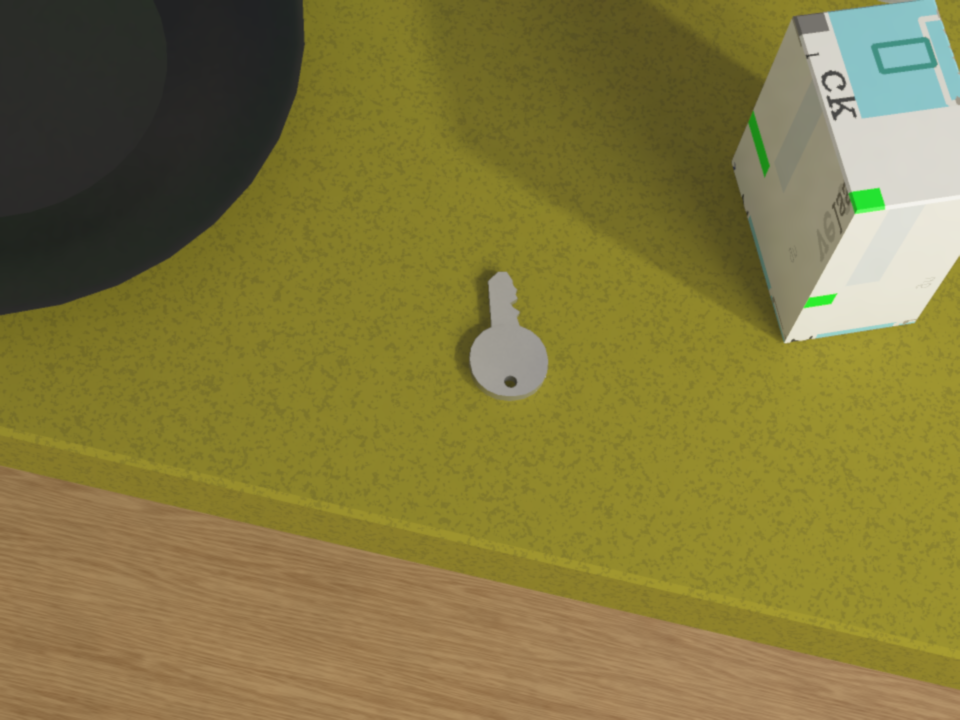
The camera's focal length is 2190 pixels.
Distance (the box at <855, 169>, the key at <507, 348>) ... 0.122 metres.
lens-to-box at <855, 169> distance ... 0.603 metres.
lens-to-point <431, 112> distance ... 0.697 metres.
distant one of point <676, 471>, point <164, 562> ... Point <164, 562>.
